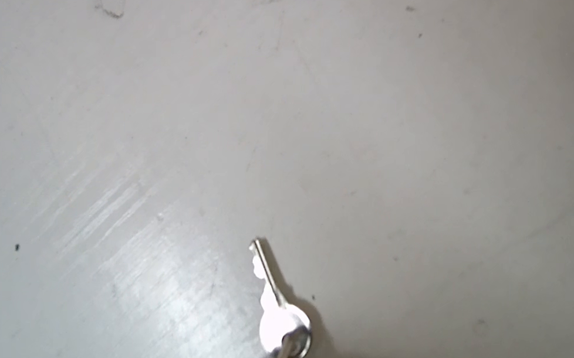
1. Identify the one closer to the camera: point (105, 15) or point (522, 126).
point (522, 126)
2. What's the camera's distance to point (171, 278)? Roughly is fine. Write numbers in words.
eleven centimetres
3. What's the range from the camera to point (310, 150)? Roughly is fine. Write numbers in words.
eleven centimetres
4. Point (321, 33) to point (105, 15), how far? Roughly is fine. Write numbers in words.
seven centimetres
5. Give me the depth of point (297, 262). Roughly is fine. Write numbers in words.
eleven centimetres
